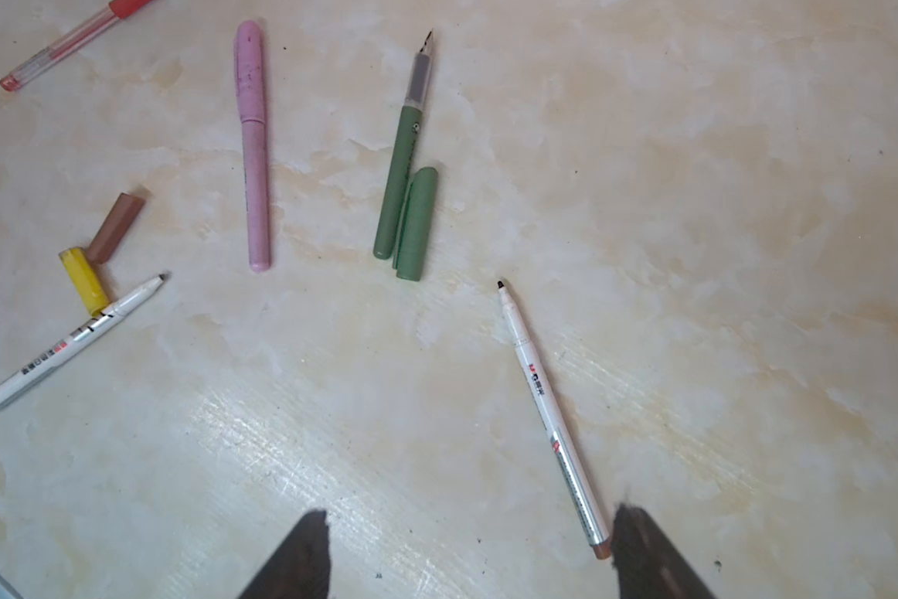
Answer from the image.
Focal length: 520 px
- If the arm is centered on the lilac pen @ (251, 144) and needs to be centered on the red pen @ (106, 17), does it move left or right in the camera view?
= left
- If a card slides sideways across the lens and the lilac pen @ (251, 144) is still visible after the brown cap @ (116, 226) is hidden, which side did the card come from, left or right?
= left
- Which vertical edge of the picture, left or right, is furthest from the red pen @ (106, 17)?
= right
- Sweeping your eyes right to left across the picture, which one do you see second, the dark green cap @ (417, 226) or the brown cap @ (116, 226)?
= the brown cap
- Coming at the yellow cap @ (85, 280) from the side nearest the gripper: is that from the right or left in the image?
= right
